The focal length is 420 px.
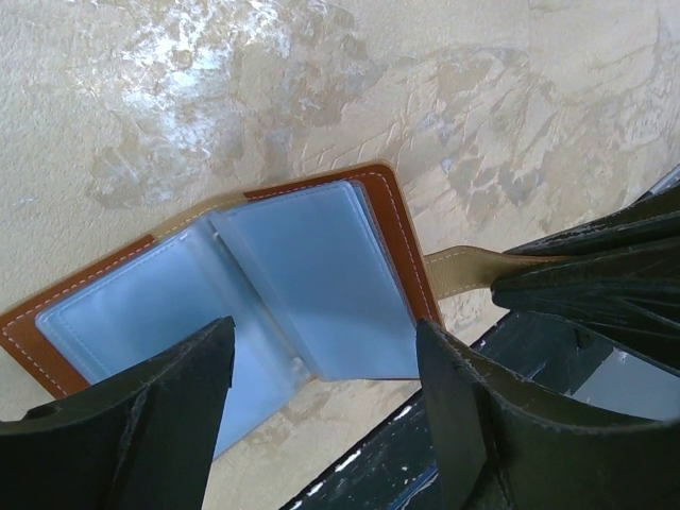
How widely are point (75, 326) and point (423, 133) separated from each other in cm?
17.3

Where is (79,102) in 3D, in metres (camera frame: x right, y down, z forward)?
(-0.087, -0.051, 0.133)

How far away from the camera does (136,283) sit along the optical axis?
14.8 centimetres

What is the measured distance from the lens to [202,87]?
151mm

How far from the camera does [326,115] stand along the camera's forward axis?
0.18m

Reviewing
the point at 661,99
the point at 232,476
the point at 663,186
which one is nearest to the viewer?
the point at 232,476

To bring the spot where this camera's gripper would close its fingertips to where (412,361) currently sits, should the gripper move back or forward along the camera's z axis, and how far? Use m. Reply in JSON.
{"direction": "forward", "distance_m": 0.022}

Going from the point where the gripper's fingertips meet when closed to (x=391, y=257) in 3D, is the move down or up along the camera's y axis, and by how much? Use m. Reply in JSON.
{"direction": "up", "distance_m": 0.025}

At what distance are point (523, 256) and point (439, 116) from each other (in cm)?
10.5

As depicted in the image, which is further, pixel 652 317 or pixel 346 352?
pixel 346 352

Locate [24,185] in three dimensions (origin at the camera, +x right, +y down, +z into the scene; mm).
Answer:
(-103, -23, 131)

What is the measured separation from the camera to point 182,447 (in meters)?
0.10

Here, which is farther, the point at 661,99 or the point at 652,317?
the point at 661,99

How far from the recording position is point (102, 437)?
0.07 metres

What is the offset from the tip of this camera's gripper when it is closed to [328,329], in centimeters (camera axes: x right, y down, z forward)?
(0.1, 0.5, 2.5)

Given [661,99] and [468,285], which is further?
[661,99]

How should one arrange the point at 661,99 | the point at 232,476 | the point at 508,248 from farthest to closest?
the point at 661,99
the point at 508,248
the point at 232,476

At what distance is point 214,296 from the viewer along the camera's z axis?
165 millimetres

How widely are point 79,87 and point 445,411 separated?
0.487 feet

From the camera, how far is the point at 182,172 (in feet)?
0.51

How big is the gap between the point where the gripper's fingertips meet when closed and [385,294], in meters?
0.03

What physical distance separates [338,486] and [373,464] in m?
0.03

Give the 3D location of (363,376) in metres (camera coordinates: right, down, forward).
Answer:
(0.008, 0.053, 0.186)

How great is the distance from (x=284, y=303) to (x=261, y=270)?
0.058ft

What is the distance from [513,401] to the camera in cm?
7.6

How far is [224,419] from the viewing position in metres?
0.18

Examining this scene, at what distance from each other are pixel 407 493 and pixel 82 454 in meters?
0.26
